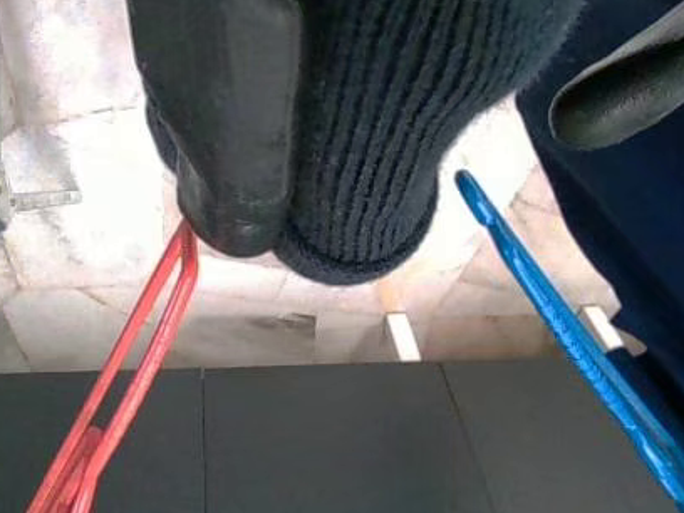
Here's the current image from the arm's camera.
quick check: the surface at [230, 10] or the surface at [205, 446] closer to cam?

surface at [230, 10]

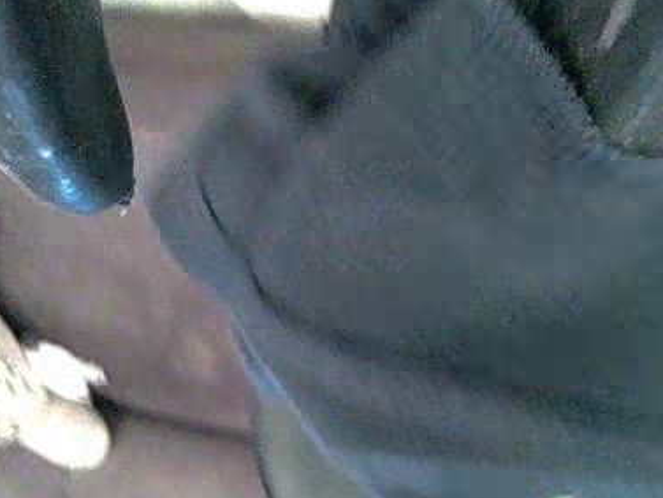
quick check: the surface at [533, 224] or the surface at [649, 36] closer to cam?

surface at [649, 36]

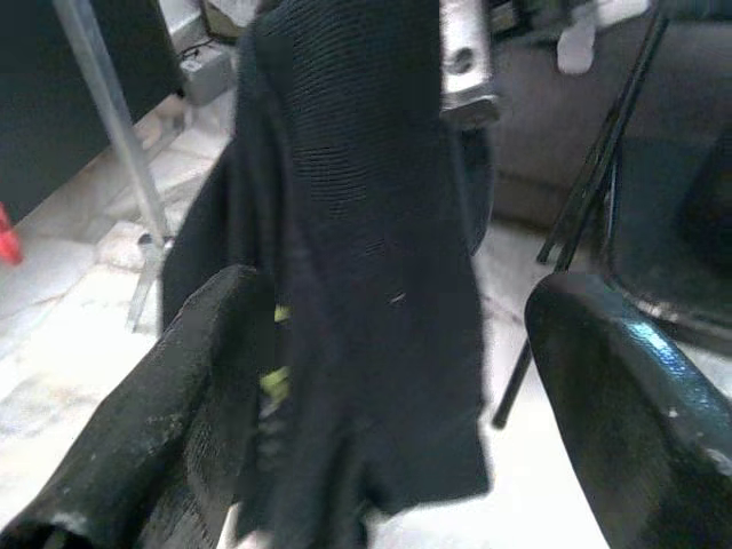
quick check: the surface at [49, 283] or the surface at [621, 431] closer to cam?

surface at [621, 431]

